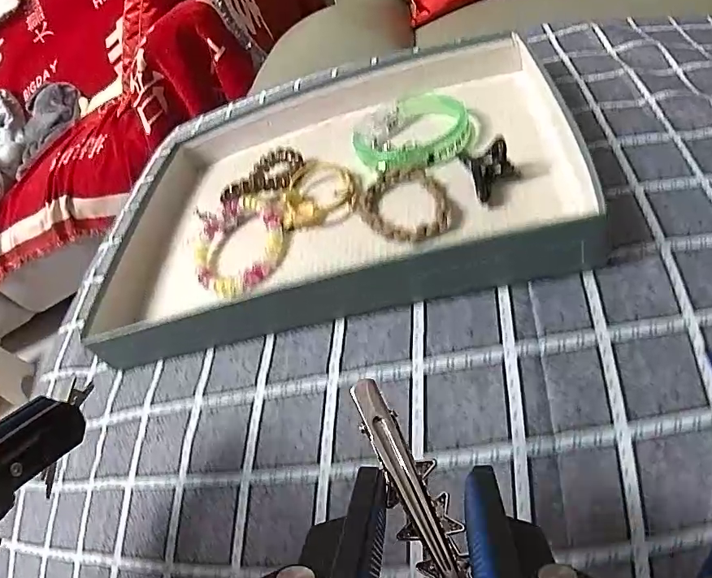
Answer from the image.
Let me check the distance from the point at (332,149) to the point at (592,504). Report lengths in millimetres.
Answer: 283 millimetres.
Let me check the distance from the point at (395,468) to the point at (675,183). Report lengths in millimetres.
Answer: 208 millimetres.
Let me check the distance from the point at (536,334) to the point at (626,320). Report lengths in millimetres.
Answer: 38 millimetres.
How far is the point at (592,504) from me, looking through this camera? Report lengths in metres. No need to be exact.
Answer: 0.14 metres.
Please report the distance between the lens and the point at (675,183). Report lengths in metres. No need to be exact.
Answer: 0.22 metres.
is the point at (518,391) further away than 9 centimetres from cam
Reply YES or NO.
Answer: YES.
